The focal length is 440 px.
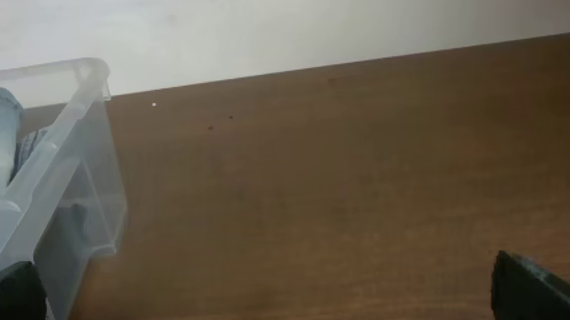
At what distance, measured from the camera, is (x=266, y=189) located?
402 millimetres

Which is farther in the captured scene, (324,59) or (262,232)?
(324,59)

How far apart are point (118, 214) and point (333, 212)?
7.07 inches

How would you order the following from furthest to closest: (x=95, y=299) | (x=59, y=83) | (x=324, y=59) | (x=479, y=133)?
1. (x=324, y=59)
2. (x=479, y=133)
3. (x=59, y=83)
4. (x=95, y=299)

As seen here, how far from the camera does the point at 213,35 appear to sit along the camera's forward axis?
587 millimetres

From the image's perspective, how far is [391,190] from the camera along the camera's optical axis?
0.388 metres

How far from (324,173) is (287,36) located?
263mm

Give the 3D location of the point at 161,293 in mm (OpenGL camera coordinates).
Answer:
(-89, -96, -313)

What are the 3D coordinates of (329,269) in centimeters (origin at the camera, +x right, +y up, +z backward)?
(3.1, -7.8, -32.2)

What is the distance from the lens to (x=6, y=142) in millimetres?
285

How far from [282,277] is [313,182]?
0.369ft

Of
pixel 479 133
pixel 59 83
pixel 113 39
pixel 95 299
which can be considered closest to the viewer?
pixel 95 299

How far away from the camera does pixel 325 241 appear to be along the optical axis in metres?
0.345

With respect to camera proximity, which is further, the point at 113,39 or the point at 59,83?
the point at 113,39

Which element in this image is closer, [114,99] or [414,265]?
[414,265]

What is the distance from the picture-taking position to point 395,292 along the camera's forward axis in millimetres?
303

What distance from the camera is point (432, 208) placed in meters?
0.366

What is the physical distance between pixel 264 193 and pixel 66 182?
0.627 ft

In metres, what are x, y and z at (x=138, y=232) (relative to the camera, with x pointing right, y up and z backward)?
(-0.126, -0.062, -0.368)

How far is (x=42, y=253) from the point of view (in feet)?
0.829

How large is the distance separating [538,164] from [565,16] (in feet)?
1.157

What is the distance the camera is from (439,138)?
44.9cm

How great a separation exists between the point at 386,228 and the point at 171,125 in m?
0.292
